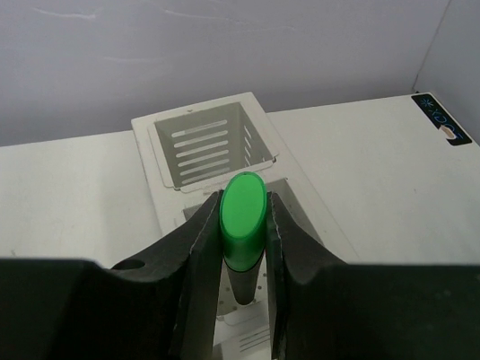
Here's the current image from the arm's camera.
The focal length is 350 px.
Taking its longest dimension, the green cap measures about 3.8 centimeters.
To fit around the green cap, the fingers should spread 1.5 centimeters.
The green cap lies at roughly 12.2 centimeters from the camera.
